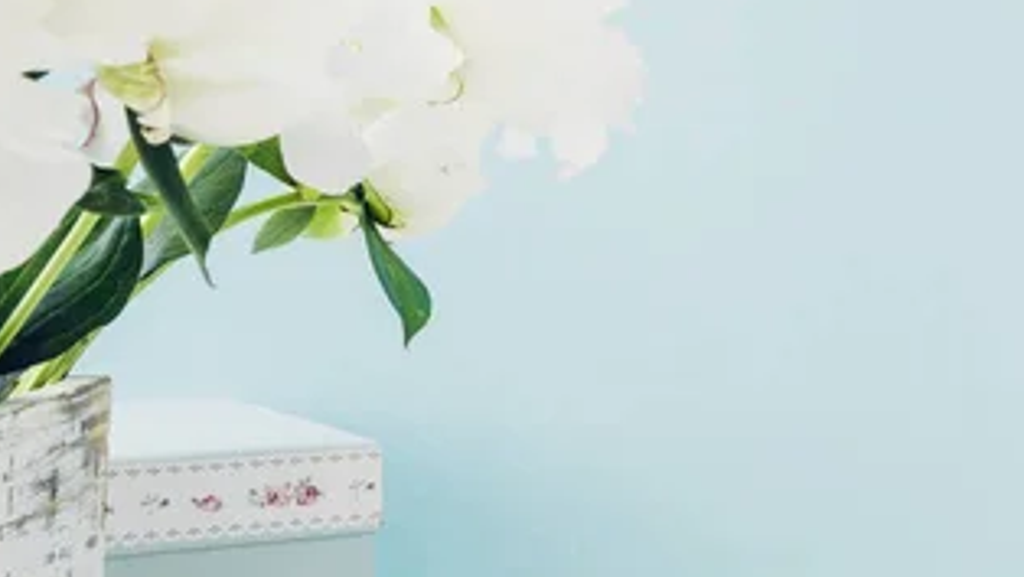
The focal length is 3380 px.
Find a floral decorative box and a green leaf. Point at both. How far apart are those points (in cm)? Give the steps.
Floral decorative box: pixel (223, 572), depth ≈ 88.5 cm
Green leaf: pixel (174, 193), depth ≈ 67.7 cm
Gap in the image plane ≈ 9.3 cm
Depth gap = 88.5 - 67.7 = 20.8 cm
Straight-line distance = √(gap in the image plane² + depth gap²) = √(9.3² + 20.8²) = 22.8 cm
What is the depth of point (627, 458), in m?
1.042
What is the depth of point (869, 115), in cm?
103.5
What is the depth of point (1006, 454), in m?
1.045
